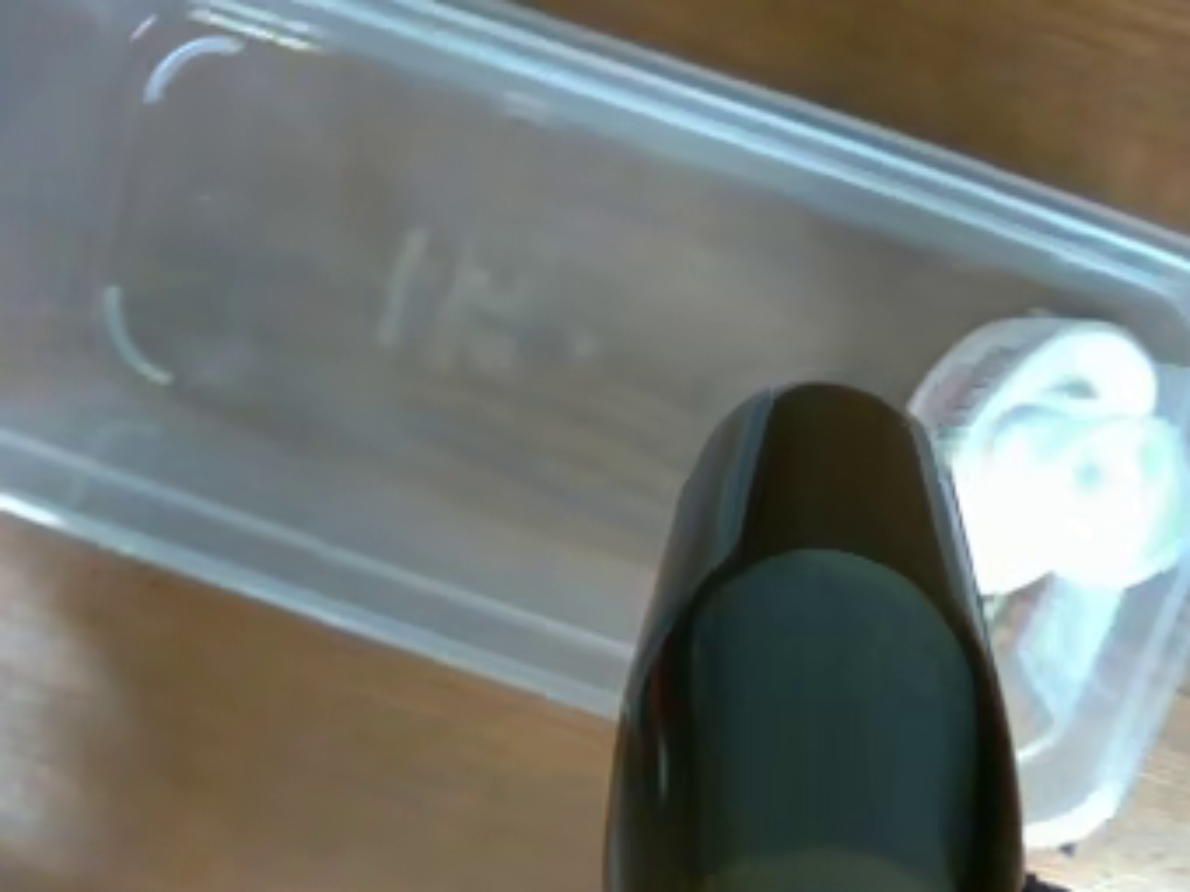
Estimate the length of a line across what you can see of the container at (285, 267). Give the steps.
Real span ≈ 19.1 cm
Edge pixels: (385, 638), (587, 31)
Apparent span = sqrt((587 - 385)^2 + (638 - 31)^2) = 640 px
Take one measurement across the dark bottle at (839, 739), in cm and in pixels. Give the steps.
Real span ≈ 3.4 cm
Edge pixels: (616, 748), (1007, 734)
Apparent span = sqrt((1007 - 616)^2 + (748 - 734)^2) = 391 px
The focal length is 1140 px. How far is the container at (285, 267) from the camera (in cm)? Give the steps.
Depth = focal length * real span / apparent span = 1140 * 19.1 / 640 = 34.0 cm
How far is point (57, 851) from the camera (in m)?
0.38
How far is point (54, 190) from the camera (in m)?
0.34
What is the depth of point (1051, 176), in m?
0.32
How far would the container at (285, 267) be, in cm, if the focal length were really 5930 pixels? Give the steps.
Depth = focal length * real span / apparent span = 5930 * 19.1 / 640 = 177.0 cm
